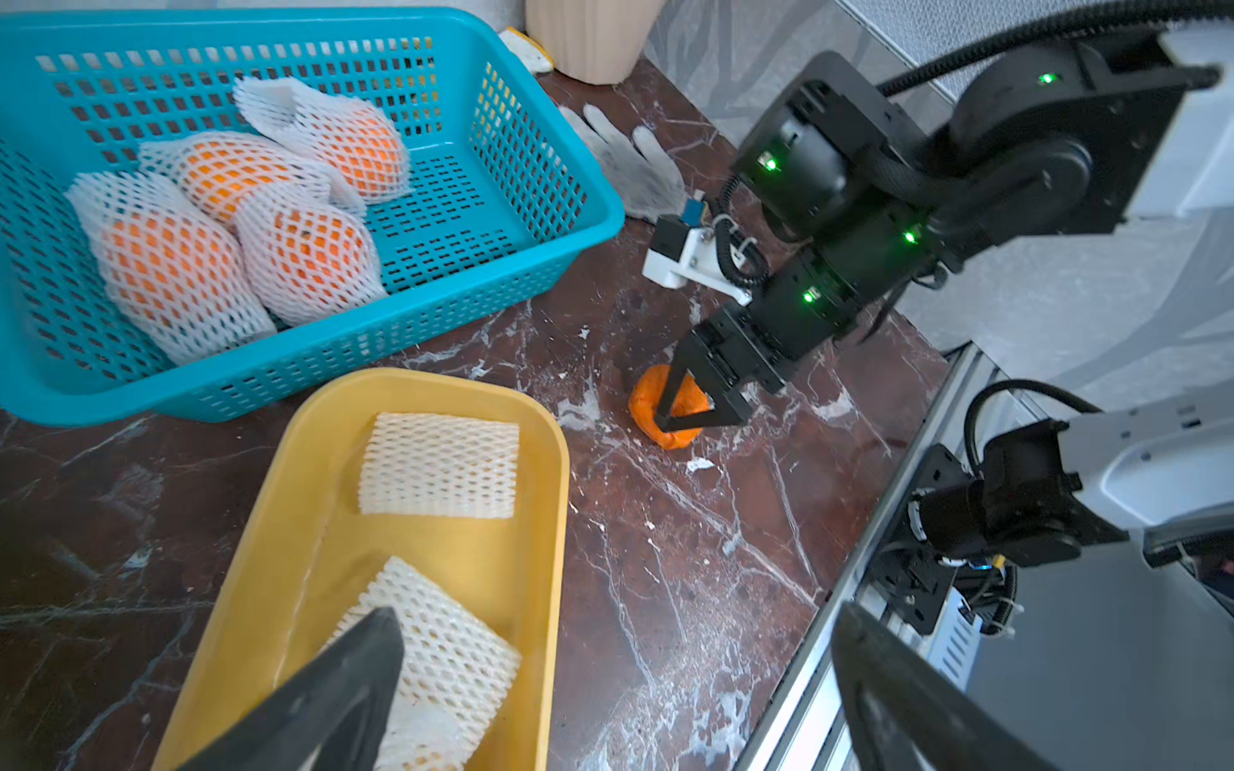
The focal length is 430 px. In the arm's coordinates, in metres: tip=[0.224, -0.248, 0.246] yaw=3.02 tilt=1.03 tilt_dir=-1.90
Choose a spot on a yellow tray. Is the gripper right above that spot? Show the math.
Yellow tray: at (314, 550)
Where the gripper would land: (509, 643)
Offset right in the picture ~ -0.123 m
Offset up in the picture ~ 0.048 m
Picture right, in the arm's axes = (cos(yaw), sin(yaw)) = (cos(3.02), sin(3.02)) = (-0.993, 0.121)
Picture up, in the arm's axes = (-sin(yaw), cos(yaw)) = (-0.121, -0.993)
Move = offset right * picture right + offset up * picture up = -0.123 * (-0.993, 0.121) + 0.048 * (-0.121, -0.993) = (0.116, -0.063) m
Goal = tip + move = (0.224, -0.248) + (0.116, -0.063) = (0.340, -0.311) m
Length of the move = sqrt(0.116**2 + (-0.063)**2) = 0.132 m
Lined up (within 0.02 m)? 0.132 >= 0.02, so no
